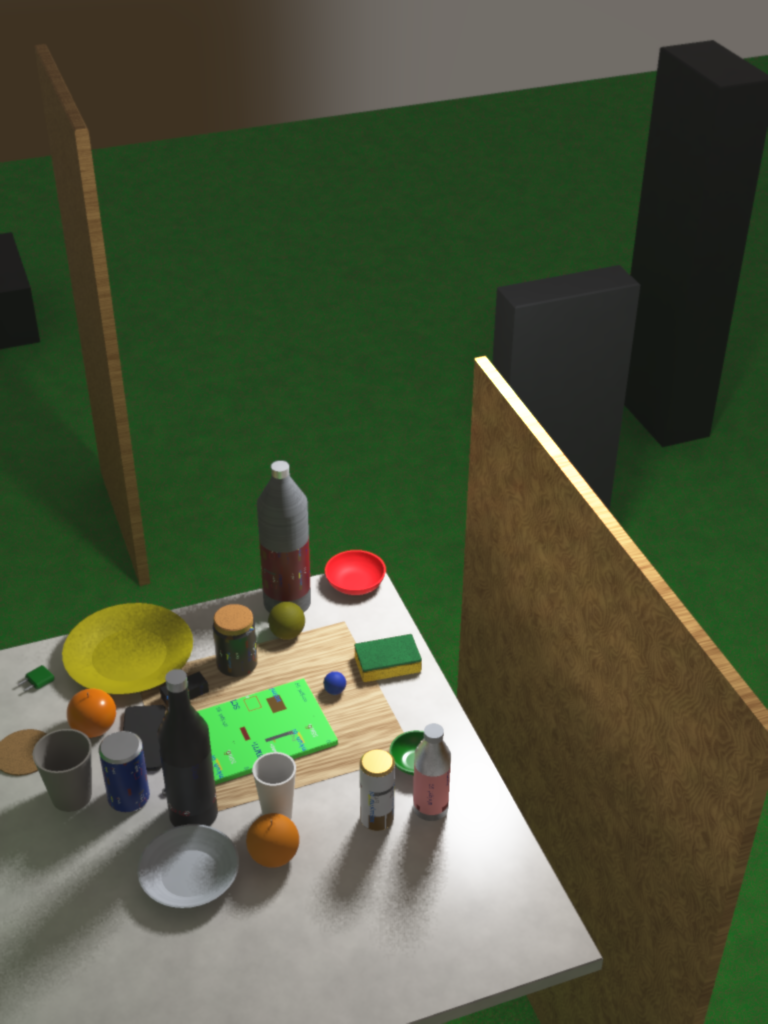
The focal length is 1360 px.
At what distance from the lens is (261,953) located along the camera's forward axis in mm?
1935

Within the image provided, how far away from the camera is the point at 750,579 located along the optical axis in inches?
157.31

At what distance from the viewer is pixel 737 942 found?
303.7 centimetres

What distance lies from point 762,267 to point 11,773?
4164mm

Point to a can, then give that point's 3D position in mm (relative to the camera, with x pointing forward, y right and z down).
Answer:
[377, 790], at (2041, -10, 417)

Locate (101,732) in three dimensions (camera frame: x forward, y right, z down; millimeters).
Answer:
(2227, -462, 360)

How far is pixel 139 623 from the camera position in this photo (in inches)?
96.62

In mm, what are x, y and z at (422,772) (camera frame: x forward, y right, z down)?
(2057, 58, 393)

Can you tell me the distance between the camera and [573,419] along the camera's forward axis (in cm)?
356.1

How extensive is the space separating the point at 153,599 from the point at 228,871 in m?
1.959

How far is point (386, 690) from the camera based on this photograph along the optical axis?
7.675ft

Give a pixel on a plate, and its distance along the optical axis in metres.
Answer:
[188,866], 2.047 metres

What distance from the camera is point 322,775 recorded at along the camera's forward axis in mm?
2189

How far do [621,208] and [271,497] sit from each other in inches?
156.61

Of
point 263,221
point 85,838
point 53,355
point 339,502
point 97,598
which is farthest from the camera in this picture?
point 263,221

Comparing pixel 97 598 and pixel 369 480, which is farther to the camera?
pixel 369 480

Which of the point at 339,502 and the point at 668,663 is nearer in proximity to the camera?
the point at 668,663

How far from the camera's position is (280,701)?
2302 mm

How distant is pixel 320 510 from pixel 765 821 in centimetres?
164.7
